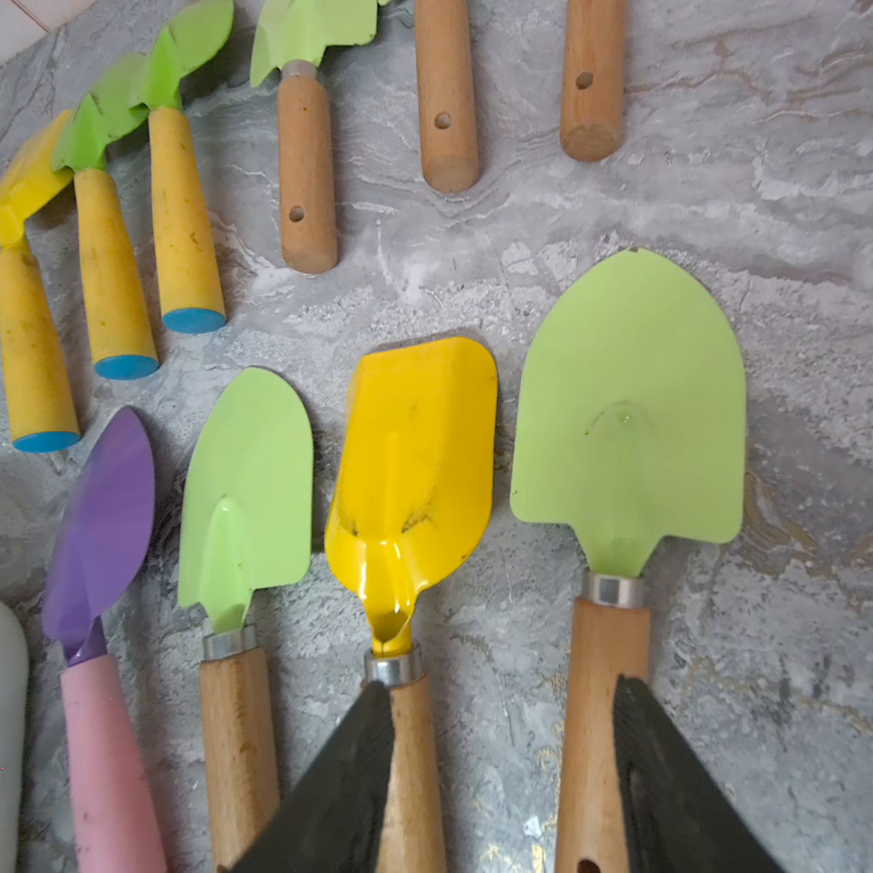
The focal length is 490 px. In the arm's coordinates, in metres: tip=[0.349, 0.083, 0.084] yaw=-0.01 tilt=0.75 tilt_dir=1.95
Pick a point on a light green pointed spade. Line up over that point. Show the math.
Light green pointed spade: pixel (628, 409)
Going straight down, the gripper lands at: (570, 657)
Gap right in the image ≈ 0.019 m
Gap up in the image ≈ 0.069 m
Image right, in the arm's axes = (cos(yaw), sin(yaw)) = (cos(-0.01), sin(-0.01)) = (1.000, -0.010)
Image up, in the arm's axes = (-sin(yaw), cos(yaw)) = (0.010, 1.000)
Move = gap right * image right + gap up * image up = 0.019 * (1.000, -0.010) + 0.069 * (0.010, 1.000) = (0.020, 0.069) m
Target = tip + move = (0.349, 0.083) + (0.020, 0.069) = (0.369, 0.152) m
Length of the move = sqrt(0.020^2 + 0.069^2) = 0.072 m
Already lined up (within 0.02 m)? 0.072 >= 0.02, so no
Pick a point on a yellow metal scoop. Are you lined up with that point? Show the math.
Yellow metal scoop: pixel (412, 447)
Going straight down, the gripper lands at: (570, 657)
Gap right in the image ≈ -0.055 m
Gap up in the image ≈ 0.060 m
Image right, in the arm's axes = (cos(yaw), sin(yaw)) = (cos(-0.01), sin(-0.01)) = (1.000, -0.010)
Image up, in the arm's axes = (-sin(yaw), cos(yaw)) = (0.010, 1.000)
Move = gap right * image right + gap up * image up = -0.055 * (1.000, -0.010) + 0.060 * (0.010, 1.000) = (-0.054, 0.061) m
Target = tip + move = (0.349, 0.083) + (-0.054, 0.061) = (0.295, 0.144) m
Length of the move = sqrt((-0.054)^2 + 0.061^2) = 0.081 m
Lined up (within 0.02 m)? 0.081 >= 0.02, so no
